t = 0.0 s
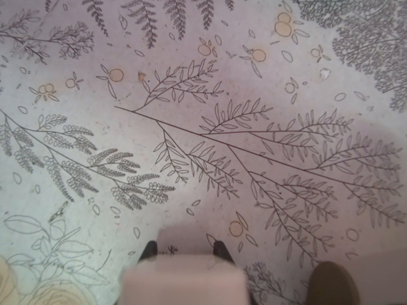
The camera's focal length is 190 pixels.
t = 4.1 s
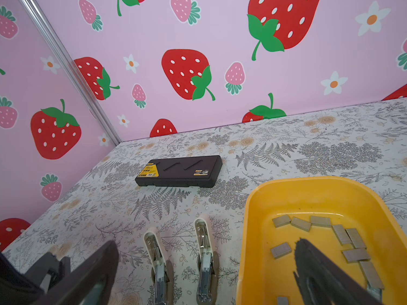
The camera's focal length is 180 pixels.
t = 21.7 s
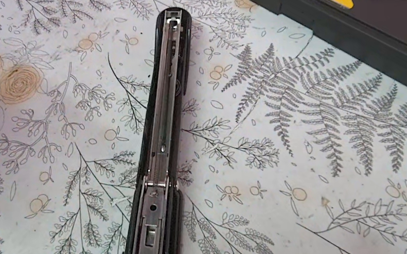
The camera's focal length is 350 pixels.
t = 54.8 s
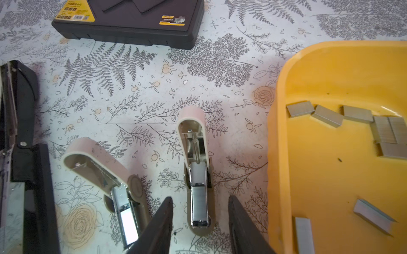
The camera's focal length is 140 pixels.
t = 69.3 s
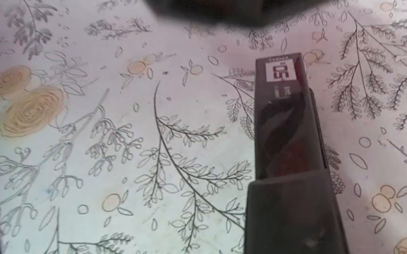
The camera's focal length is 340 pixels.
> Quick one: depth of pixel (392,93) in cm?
16.8cm
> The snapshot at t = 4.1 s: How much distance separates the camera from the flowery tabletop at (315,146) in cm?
41.8cm
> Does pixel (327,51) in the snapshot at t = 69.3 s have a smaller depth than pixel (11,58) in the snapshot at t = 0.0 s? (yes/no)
No
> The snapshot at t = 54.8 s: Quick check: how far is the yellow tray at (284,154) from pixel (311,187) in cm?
7.9cm
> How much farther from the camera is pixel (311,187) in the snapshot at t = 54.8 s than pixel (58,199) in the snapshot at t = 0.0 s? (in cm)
4.0cm
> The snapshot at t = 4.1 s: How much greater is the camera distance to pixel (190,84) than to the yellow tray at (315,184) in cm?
38.4cm
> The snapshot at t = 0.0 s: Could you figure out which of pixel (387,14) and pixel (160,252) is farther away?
Pixel (387,14)
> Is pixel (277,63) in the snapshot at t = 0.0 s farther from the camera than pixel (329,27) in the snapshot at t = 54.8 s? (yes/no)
No
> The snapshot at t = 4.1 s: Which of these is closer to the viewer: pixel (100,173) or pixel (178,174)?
Pixel (178,174)
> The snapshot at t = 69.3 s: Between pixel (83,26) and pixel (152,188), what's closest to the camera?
Pixel (152,188)
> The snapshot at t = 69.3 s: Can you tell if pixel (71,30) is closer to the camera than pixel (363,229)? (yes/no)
No
